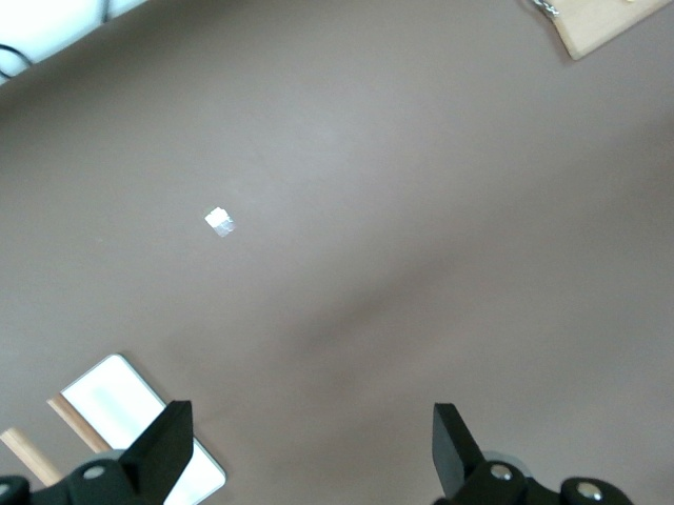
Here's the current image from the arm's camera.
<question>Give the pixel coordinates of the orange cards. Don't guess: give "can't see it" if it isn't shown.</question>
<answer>can't see it</answer>
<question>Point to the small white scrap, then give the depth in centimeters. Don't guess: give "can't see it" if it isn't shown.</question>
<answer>(219, 221), 54.0 cm</answer>
